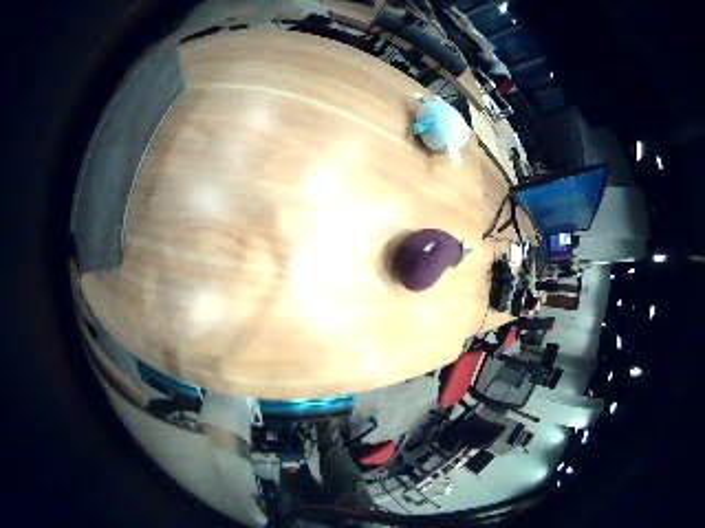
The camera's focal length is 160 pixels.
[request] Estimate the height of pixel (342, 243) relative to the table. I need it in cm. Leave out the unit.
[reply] 0.0
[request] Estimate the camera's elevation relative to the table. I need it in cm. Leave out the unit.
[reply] 22.8
